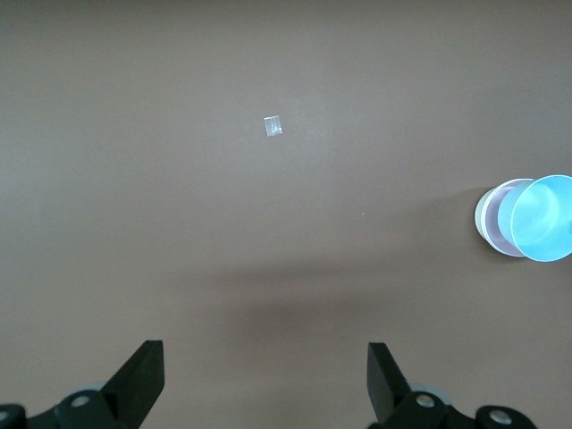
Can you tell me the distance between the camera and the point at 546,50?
0.52 metres

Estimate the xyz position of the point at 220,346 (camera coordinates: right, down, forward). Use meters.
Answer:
(-0.116, 0.216, 0.583)

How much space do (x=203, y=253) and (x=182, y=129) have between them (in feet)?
0.66

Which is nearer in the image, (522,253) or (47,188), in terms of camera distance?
(522,253)

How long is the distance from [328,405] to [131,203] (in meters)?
0.47

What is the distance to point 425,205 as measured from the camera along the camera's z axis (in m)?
0.56

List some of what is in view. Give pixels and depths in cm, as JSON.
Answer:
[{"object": "small pale scrap", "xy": [273, 129], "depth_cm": 54.4}]

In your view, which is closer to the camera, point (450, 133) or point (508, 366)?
point (450, 133)

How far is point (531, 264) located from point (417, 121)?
303 mm

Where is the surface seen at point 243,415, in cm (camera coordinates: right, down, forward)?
(-7.8, 34.1, 59.6)

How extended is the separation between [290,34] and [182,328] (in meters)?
0.50

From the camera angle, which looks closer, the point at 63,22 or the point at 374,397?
the point at 374,397

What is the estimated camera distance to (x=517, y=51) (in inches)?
20.59

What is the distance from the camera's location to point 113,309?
0.58 metres

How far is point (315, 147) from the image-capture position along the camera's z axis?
54.7cm

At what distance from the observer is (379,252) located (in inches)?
22.24

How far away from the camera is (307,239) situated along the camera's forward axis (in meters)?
0.56

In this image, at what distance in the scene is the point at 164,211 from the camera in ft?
1.84
